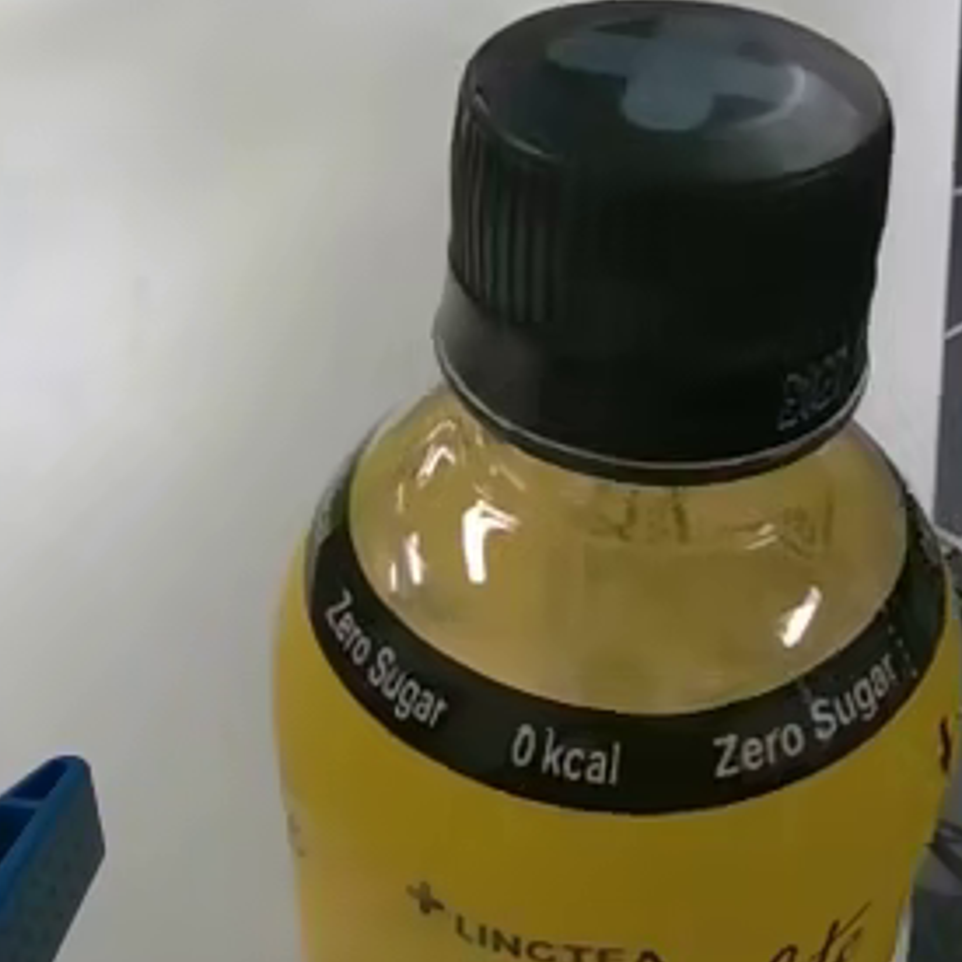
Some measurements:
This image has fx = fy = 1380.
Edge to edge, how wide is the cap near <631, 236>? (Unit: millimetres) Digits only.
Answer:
29
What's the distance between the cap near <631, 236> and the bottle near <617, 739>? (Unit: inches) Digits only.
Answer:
1.5
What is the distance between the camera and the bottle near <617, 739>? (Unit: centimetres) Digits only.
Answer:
9.9
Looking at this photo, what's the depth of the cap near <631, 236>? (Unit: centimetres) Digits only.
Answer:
8.4
